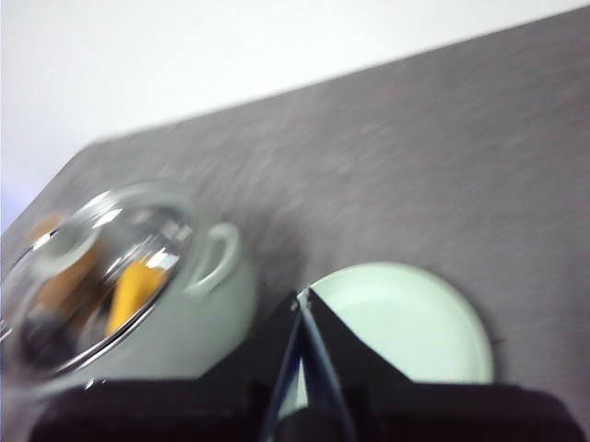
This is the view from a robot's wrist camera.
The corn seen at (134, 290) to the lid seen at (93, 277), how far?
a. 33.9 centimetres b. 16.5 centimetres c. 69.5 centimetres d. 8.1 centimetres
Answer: d
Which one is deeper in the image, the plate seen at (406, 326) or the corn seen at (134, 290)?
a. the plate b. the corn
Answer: b
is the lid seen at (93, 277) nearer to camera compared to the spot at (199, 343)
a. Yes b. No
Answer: b
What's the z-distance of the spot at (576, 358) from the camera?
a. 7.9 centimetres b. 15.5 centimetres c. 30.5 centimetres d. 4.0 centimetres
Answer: c
